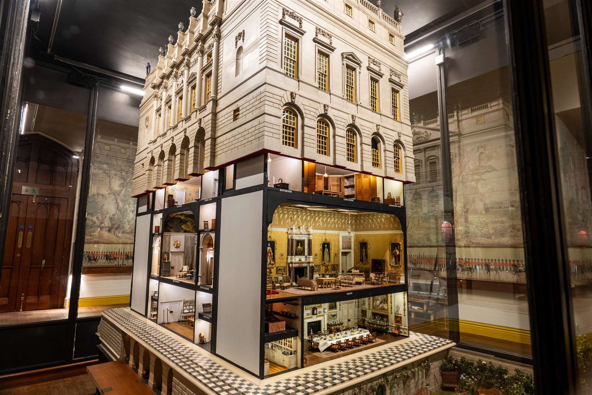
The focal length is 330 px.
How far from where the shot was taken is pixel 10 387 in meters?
8.82

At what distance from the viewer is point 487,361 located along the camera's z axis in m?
3.15

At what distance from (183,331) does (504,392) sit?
34.9 feet

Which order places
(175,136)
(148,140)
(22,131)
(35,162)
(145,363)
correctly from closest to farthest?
(22,131) < (35,162) < (145,363) < (175,136) < (148,140)

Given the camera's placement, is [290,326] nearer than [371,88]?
Yes

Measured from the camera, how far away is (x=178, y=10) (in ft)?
36.5

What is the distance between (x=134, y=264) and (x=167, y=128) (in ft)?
21.8

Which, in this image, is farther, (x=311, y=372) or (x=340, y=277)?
(x=340, y=277)

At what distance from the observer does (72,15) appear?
9188 mm

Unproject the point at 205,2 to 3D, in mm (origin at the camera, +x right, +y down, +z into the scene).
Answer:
(-3113, -6711, 11359)

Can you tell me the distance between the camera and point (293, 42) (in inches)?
364

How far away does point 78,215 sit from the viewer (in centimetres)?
1466

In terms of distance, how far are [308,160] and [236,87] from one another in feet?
9.57

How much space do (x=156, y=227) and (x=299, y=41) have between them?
9489 mm

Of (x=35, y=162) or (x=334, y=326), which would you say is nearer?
(x=35, y=162)

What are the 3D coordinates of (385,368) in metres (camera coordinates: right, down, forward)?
(2.27, 4.35, 8.39)

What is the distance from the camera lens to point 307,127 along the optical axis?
9.05 meters

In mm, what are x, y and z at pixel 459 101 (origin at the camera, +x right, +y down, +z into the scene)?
(1433, -843, 2898)

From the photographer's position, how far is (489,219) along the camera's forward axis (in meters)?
2.40

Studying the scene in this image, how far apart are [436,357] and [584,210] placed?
26.7 feet

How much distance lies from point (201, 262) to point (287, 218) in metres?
3.23

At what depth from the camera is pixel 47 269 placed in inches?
416

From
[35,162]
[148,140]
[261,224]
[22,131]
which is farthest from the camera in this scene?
[148,140]
